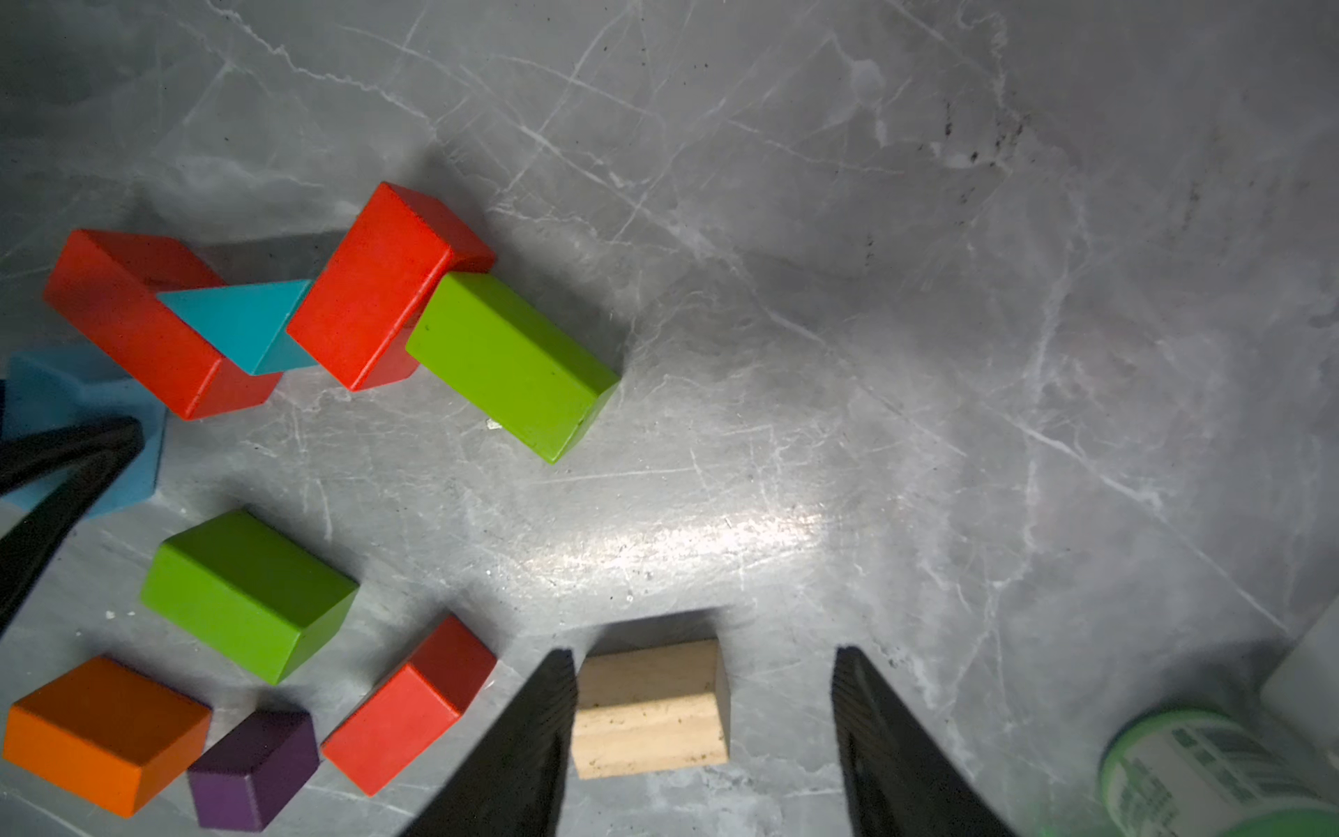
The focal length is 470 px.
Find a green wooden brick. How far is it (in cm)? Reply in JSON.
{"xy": [510, 362], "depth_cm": 15.1}
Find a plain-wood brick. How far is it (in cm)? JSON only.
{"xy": [649, 707], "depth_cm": 17.5}
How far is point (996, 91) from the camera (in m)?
0.152
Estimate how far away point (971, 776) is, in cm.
20.1
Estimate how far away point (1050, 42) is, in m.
0.148
